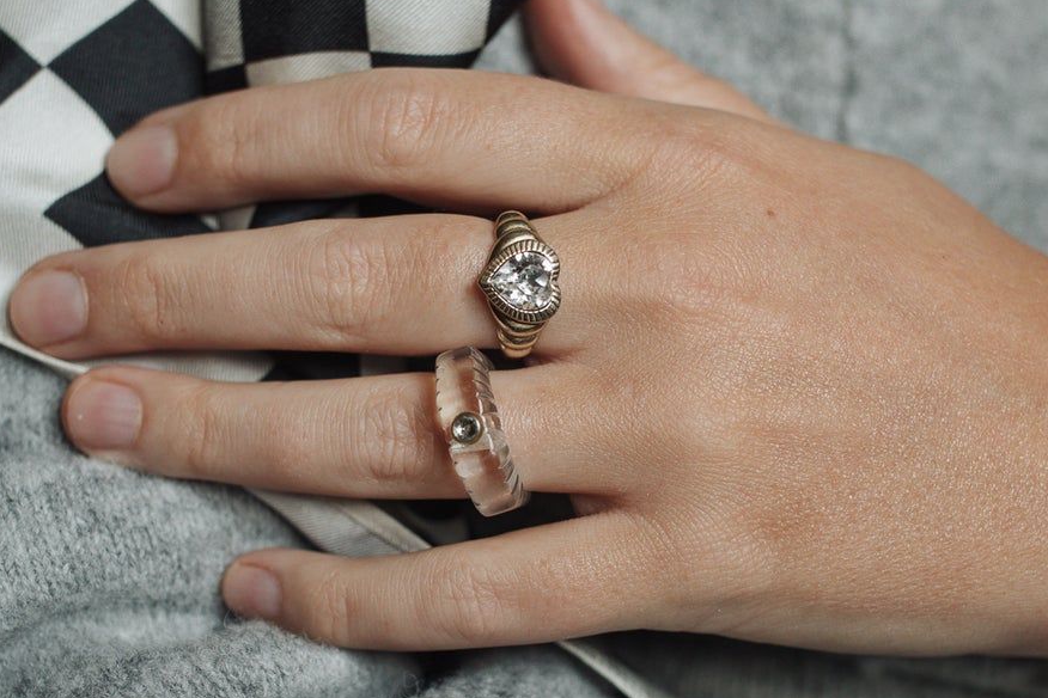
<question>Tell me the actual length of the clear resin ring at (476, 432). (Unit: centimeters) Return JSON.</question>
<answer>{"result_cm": 2.2}</answer>
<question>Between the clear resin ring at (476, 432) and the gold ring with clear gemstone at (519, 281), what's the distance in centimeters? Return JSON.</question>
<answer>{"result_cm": 2.0}</answer>
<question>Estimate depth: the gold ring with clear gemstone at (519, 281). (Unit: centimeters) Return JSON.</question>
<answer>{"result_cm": 26.1}</answer>
